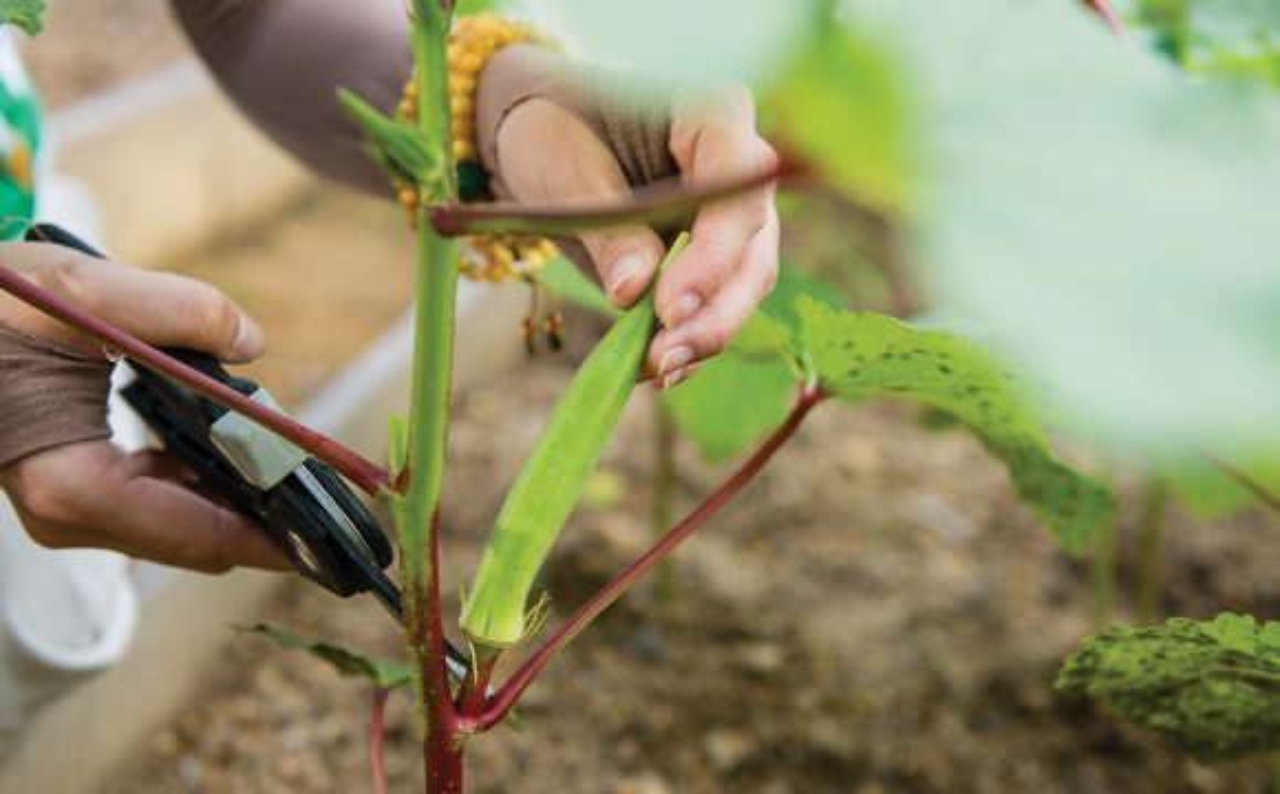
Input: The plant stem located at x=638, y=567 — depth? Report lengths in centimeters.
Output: 62.1 centimeters.
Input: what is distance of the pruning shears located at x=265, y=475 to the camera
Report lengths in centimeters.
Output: I'd estimate 61.8 centimeters.
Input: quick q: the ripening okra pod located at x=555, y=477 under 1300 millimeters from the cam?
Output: yes
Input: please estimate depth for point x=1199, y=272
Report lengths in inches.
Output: Approximately 13.9 inches.
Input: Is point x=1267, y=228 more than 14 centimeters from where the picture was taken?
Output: yes
